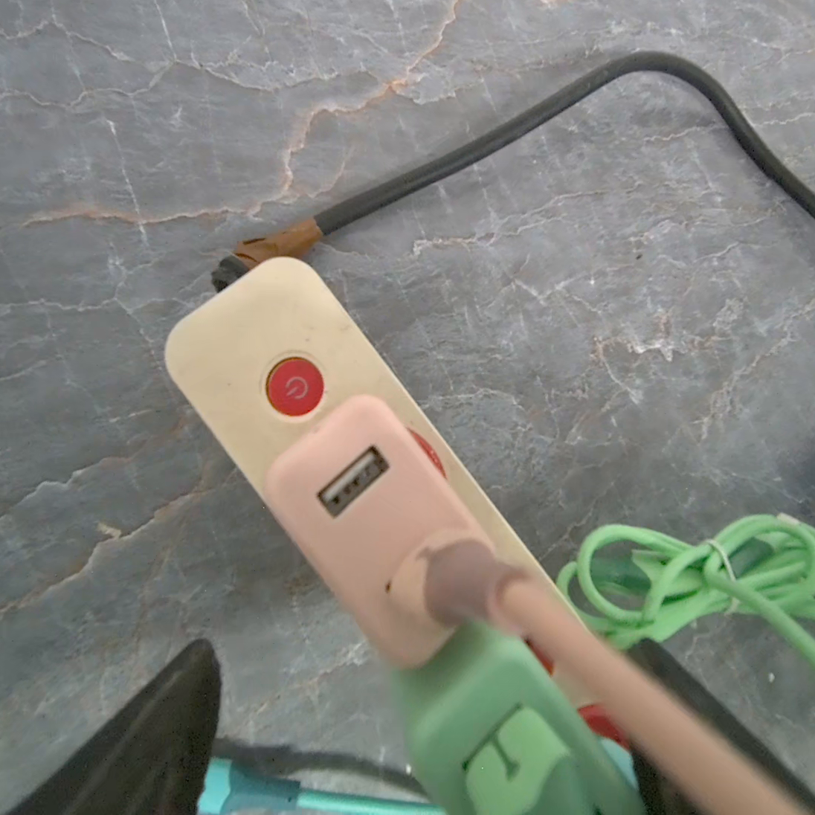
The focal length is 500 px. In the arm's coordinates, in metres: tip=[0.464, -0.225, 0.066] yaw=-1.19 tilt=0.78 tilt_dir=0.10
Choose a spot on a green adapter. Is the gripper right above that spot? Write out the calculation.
Green adapter: at (486, 743)
Spot straight below the gripper: (421, 656)
Error right in the picture: about 0.006 m
Error up in the picture: about -0.009 m
Picture right, in the arm's axes = (cos(yaw), sin(yaw)) = (cos(-1.19), sin(-1.19)) = (0.372, -0.928)
Picture up, in the arm's axes = (-sin(yaw), cos(yaw)) = (0.928, 0.372)
Move = error right * picture right + error up * picture up = 0.006 * (0.372, -0.928) + (-0.009) * (0.928, 0.372) = (-0.006, -0.009) m
Target = tip + move = (0.464, -0.225) + (-0.006, -0.009) = (0.458, -0.234) m
Distance to move = sqrt((-0.006)^2 + (-0.009)^2) = 0.011 m
Lined up (within 0.02 m)? 0.011 < 0.02, so yes
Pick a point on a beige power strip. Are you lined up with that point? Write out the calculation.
Beige power strip: at (246, 326)
Spot straight below the gripper: (421, 656)
Error right in the picture: about -0.040 m
Error up in the picture: about 0.071 m
Picture right, in the arm's axes = (cos(yaw), sin(yaw)) = (cos(-1.19), sin(-1.19)) = (0.372, -0.928)
Picture up, in the arm's axes = (-sin(yaw), cos(yaw)) = (0.928, 0.372)
Move = error right * picture right + error up * picture up = -0.040 * (0.372, -0.928) + 0.071 * (0.928, 0.372) = (0.051, 0.064) m
Target = tip + move = (0.464, -0.225) + (0.051, 0.064) = (0.515, -0.161) m
Distance to move = sqrt(0.051^2 + 0.064^2) = 0.082 m
Lined up (within 0.02 m)? 0.082 >= 0.02, so no
